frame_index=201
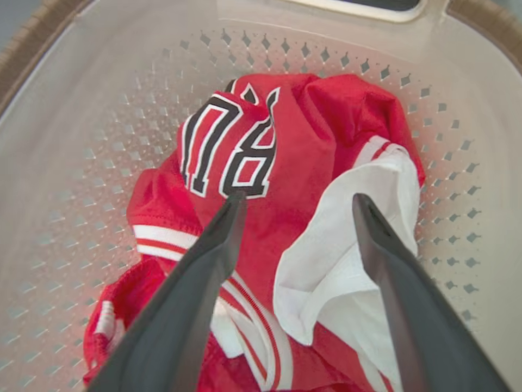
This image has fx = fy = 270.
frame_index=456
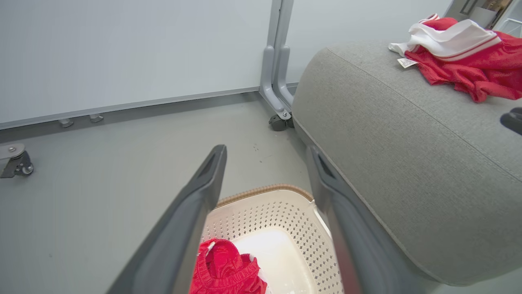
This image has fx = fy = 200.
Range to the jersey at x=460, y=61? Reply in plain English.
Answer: I'd say 13.3 inches.
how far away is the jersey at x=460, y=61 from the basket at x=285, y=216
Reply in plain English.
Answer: They're about 17.5 inches apart.
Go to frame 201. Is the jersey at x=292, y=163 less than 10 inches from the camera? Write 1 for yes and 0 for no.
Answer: 1
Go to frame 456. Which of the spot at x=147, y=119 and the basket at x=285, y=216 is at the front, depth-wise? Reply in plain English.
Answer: The basket at x=285, y=216 sits closer.
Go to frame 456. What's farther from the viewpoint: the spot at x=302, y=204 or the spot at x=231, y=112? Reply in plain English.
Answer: The spot at x=231, y=112 sits farther back.
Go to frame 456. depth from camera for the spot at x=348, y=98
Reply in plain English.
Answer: Close to 16.8 inches.
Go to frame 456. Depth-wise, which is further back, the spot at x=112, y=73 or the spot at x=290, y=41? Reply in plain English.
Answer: The spot at x=290, y=41 is the more distant one.
